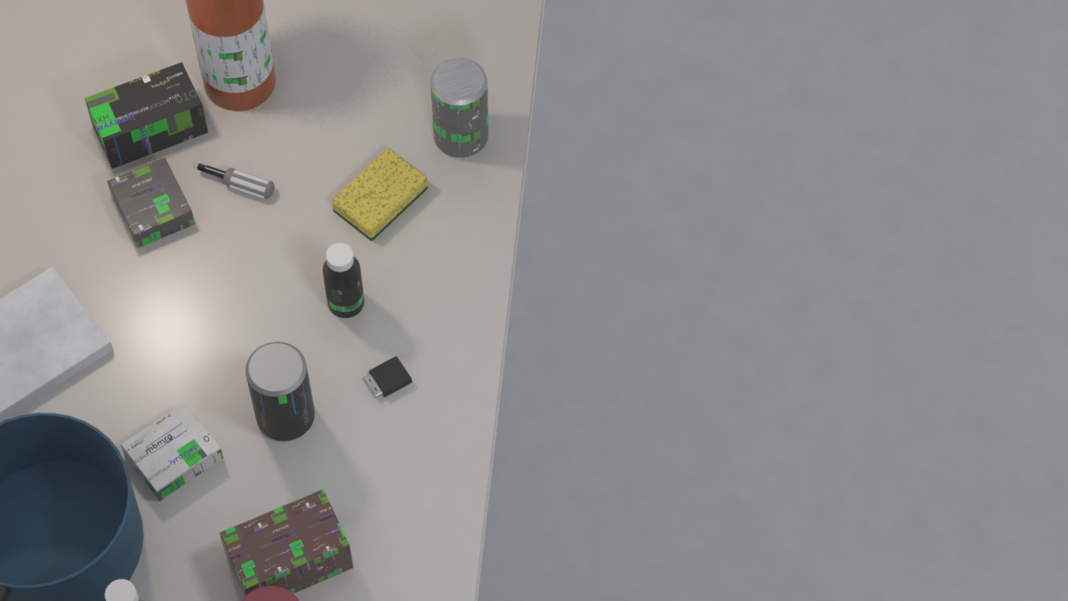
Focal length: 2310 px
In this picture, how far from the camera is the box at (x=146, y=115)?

about 2.7 m

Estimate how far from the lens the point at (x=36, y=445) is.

about 2.5 m

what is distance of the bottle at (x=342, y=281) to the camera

about 2.6 m

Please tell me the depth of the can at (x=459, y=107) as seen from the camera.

about 2.7 m

